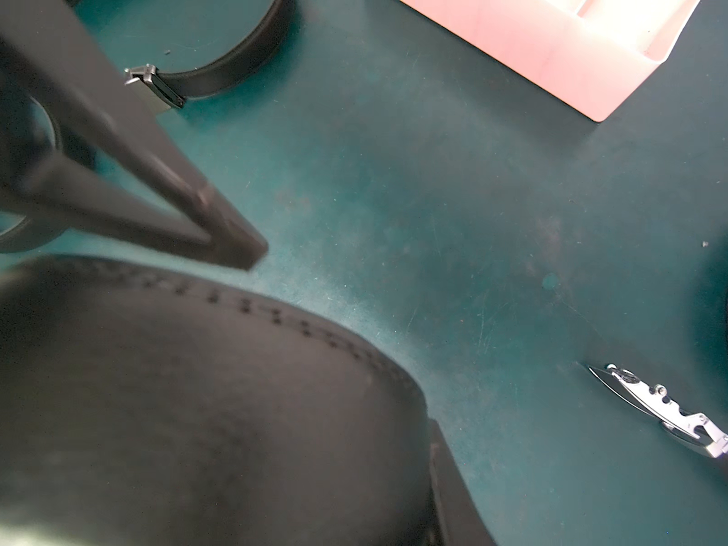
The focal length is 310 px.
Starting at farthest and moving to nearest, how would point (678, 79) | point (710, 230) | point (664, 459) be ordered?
point (678, 79)
point (710, 230)
point (664, 459)

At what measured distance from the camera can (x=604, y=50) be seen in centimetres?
24.4

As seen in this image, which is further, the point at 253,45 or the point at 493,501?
the point at 253,45

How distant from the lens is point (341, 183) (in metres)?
0.30

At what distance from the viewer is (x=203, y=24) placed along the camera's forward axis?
34.4cm

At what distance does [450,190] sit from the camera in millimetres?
288

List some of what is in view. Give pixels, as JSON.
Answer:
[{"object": "coiled belt", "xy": [174, 401]}]

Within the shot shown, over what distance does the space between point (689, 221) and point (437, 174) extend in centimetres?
22.9

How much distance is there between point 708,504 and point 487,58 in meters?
0.41

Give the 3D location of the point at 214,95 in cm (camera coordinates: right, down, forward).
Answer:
(-15.6, -17.6, 33.0)

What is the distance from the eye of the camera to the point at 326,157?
1.003 feet

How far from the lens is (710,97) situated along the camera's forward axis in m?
0.28

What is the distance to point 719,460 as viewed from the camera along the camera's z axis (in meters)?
0.23

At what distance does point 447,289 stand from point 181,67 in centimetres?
35.5

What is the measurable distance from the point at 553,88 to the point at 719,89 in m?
0.16

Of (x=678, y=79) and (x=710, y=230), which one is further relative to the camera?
(x=678, y=79)

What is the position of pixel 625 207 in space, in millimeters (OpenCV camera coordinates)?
(241, -56, 268)

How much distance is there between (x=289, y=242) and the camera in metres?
0.29
